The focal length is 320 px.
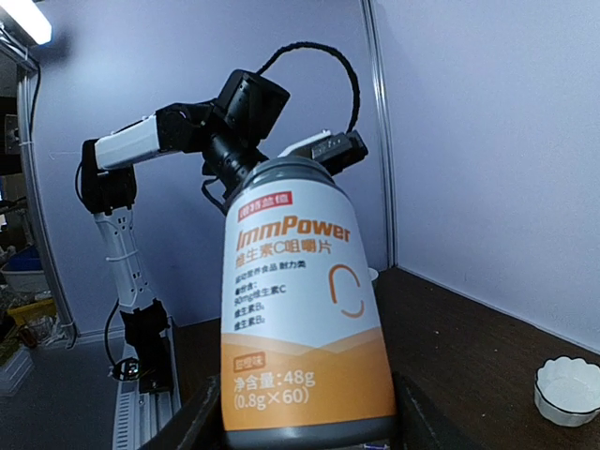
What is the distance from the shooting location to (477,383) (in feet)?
1.45

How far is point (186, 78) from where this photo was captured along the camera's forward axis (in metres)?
0.71

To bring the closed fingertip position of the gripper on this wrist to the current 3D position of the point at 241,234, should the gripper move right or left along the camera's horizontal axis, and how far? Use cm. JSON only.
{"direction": "left", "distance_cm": 2.2}

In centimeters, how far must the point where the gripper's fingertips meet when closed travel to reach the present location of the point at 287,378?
3.0

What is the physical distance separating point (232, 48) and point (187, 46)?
12.1 cm

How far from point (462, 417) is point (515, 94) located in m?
0.63

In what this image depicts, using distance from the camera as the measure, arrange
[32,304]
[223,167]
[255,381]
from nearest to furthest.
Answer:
[255,381], [223,167], [32,304]

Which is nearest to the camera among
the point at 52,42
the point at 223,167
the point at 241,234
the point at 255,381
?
the point at 255,381

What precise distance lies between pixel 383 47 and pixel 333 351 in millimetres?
1043

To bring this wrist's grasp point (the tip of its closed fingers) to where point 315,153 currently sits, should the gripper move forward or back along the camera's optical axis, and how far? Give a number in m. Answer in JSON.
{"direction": "forward", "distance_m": 0.213}

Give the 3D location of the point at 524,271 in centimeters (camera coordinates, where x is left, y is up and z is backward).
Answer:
(-49.9, -11.0, -59.8)

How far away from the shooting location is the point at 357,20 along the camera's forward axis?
2.889ft

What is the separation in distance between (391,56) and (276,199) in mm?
966

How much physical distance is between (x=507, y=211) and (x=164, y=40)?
0.93 m

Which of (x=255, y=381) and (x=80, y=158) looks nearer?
(x=255, y=381)

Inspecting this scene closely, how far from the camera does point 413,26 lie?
2.470ft

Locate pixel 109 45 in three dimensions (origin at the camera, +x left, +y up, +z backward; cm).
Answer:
(48.8, 44.3, -60.5)

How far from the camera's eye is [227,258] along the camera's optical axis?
0.10 meters

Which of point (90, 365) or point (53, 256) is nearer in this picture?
point (90, 365)

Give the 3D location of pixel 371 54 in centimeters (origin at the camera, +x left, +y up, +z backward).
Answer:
(-21.8, 54.4, -91.8)

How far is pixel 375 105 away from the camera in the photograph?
958 mm

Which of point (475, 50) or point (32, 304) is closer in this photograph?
point (475, 50)

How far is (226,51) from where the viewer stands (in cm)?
73.8

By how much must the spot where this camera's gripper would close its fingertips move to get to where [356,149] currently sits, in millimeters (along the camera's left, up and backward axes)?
(-48, 124, -203)

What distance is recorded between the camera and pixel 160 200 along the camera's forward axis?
2.416 ft

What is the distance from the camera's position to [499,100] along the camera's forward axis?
1.919ft
